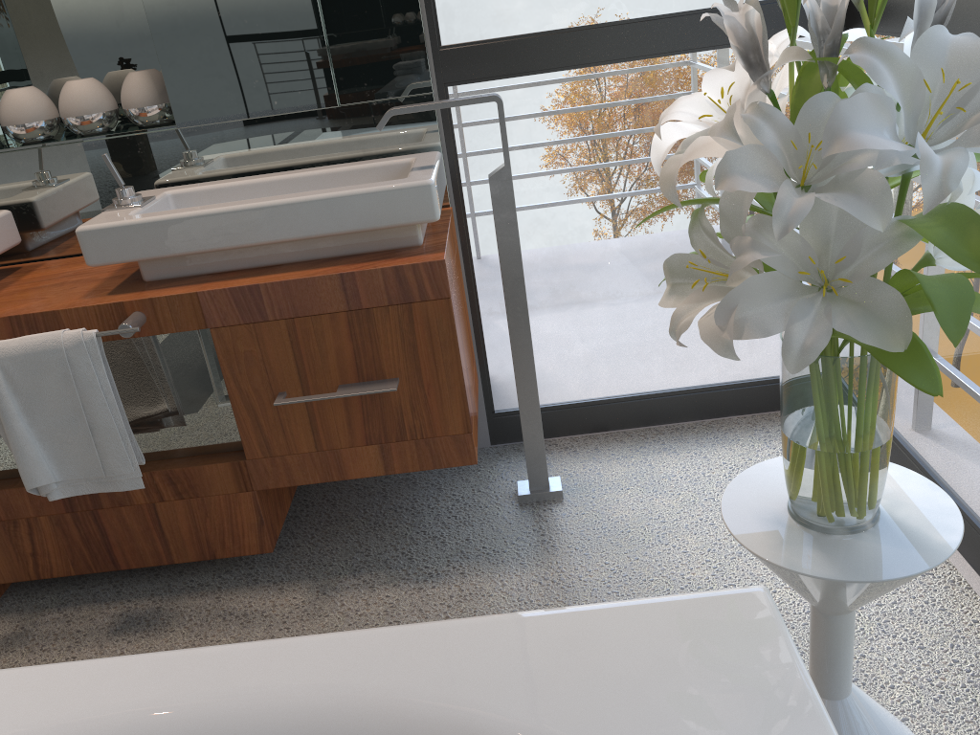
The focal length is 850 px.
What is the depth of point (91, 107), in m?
2.055
